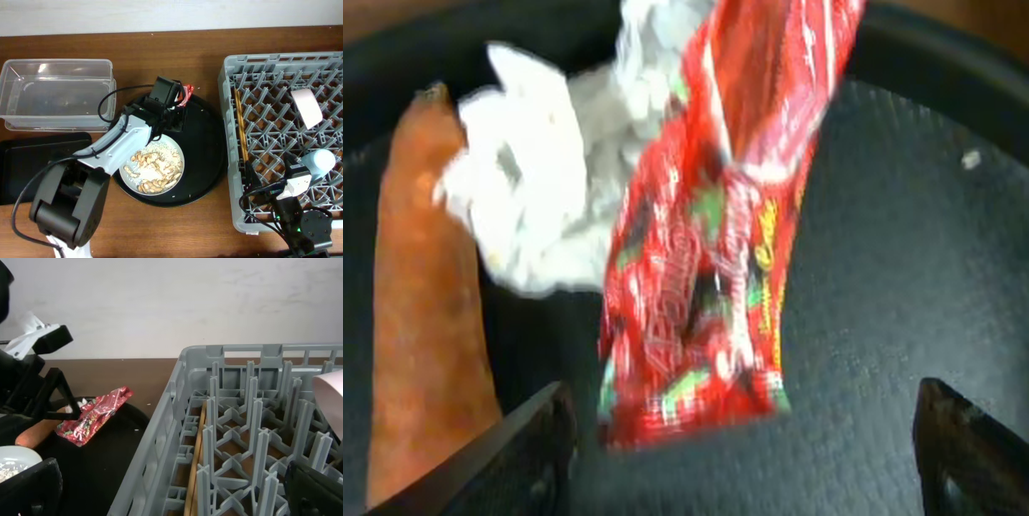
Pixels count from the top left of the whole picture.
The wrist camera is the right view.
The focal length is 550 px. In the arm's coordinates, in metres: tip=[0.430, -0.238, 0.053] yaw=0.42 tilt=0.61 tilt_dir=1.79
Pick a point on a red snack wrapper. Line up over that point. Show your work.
Red snack wrapper: pixel (734, 201)
Going straight down, the gripper lands at: (723, 378)
Error right in the image ≈ 0.001 m
Error up in the image ≈ 0.041 m
Image right, in the arm's axes = (cos(yaw), sin(yaw)) = (cos(0.42), sin(0.42)) = (0.913, 0.408)
Image up, in the arm's axes = (-sin(yaw), cos(yaw)) = (-0.408, 0.913)
Move = error right * image right + error up * image up = 0.001 * (0.913, 0.408) + 0.041 * (-0.408, 0.913) = (-0.016, 0.038) m
Goal = tip + move = (0.430, -0.238) + (-0.016, 0.038) = (0.414, -0.200) m
Length of the move = sqrt((-0.016)^2 + 0.038^2) = 0.041 m
Lined up before moving (within 0.02 m)? 0.041 >= 0.02, so no
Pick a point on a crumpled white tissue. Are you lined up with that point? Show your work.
Crumpled white tissue: pixel (546, 165)
Going straight down, the gripper lands at: (723, 378)
Error right in the image ≈ -0.044 m
Error up in the image ≈ 0.050 m
Image right, in the arm's axes = (cos(yaw), sin(yaw)) = (cos(0.42), sin(0.42)) = (0.913, 0.408)
Image up, in the arm's axes = (-sin(yaw), cos(yaw)) = (-0.408, 0.913)
Move = error right * image right + error up * image up = -0.044 * (0.913, 0.408) + 0.050 * (-0.408, 0.913) = (-0.061, 0.028) m
Goal = tip + move = (0.430, -0.238) + (-0.061, 0.028) = (0.369, -0.210) m
Length of the move = sqrt((-0.061)^2 + 0.028^2) = 0.067 m
Lined up (within 0.02 m)? 0.067 >= 0.02, so no
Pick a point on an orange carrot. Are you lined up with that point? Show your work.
Orange carrot: pixel (431, 333)
Going straight down, the gripper lands at: (723, 378)
Error right in the image ≈ -0.067 m
Error up in the image ≈ 0.010 m
Image right, in the arm's axes = (cos(yaw), sin(yaw)) = (cos(0.42), sin(0.42)) = (0.913, 0.408)
Image up, in the arm's axes = (-sin(yaw), cos(yaw)) = (-0.408, 0.913)
Move = error right * image right + error up * image up = -0.067 * (0.913, 0.408) + 0.010 * (-0.408, 0.913) = (-0.065, -0.018) m
Goal = tip + move = (0.430, -0.238) + (-0.065, -0.018) = (0.365, -0.256) m
Length of the move = sqrt((-0.065)^2 + (-0.018)^2) = 0.067 m
Lined up (within 0.02 m)? 0.067 >= 0.02, so no
